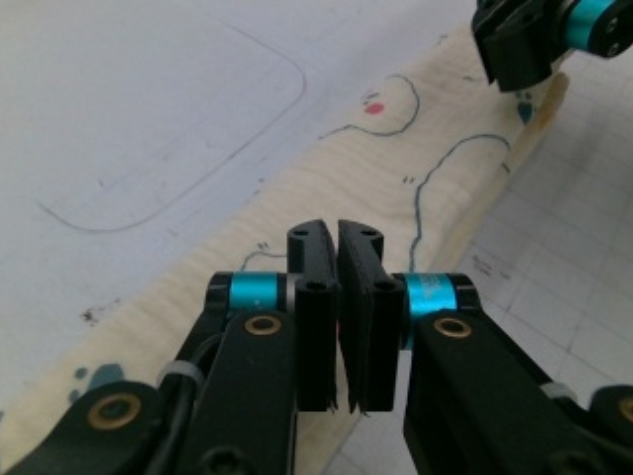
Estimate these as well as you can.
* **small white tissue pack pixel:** small white tissue pack not found
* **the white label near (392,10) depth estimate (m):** white label not visible
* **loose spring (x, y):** no loose spring in this image
